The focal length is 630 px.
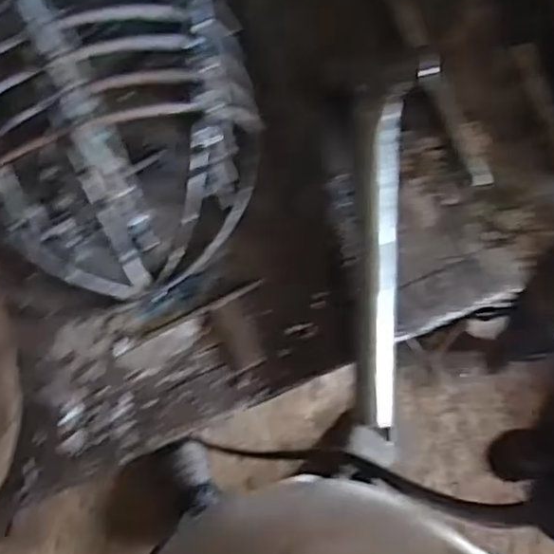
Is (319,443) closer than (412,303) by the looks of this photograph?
No

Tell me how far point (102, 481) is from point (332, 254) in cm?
99.1

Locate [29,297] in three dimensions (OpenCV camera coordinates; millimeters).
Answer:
(-159, 13, 403)

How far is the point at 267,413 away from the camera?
126.4cm

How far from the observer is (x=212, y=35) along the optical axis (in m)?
0.376

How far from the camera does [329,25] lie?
0.442 meters

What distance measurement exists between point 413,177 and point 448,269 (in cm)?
7.0

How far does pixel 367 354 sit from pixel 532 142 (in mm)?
186

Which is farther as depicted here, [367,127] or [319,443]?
[319,443]

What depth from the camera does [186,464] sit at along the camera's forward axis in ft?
3.894

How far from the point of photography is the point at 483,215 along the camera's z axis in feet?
1.409

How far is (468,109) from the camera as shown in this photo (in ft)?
1.473

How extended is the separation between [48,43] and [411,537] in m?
0.316

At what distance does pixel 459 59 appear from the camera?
459 mm

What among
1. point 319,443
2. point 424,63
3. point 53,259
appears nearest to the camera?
point 53,259

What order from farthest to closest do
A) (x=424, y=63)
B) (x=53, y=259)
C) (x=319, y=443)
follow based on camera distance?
(x=319, y=443) → (x=424, y=63) → (x=53, y=259)

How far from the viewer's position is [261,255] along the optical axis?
42.2cm

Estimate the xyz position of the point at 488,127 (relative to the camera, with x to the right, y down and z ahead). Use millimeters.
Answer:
(148, -105, 446)

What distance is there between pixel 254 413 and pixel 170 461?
18.7 centimetres

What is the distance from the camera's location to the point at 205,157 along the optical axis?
0.370 metres

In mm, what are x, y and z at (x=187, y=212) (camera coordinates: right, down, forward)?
(-54, -38, 376)

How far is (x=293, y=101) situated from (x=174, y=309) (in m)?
0.165

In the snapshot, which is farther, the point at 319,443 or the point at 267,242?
the point at 319,443
